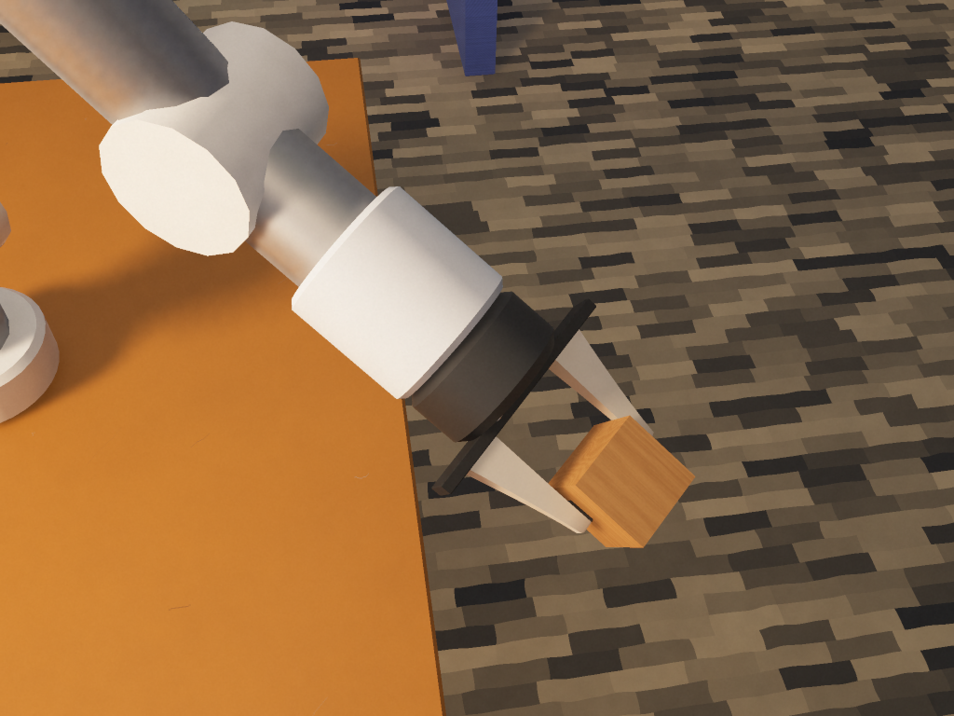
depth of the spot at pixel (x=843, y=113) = 2.083 meters
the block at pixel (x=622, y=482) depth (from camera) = 0.439 meters
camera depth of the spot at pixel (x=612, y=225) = 1.849 meters
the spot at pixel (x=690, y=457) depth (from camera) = 1.515 meters
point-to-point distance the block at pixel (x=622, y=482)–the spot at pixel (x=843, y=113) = 1.878 meters
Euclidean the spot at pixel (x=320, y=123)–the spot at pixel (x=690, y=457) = 1.167 meters
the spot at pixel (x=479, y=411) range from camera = 0.422 meters
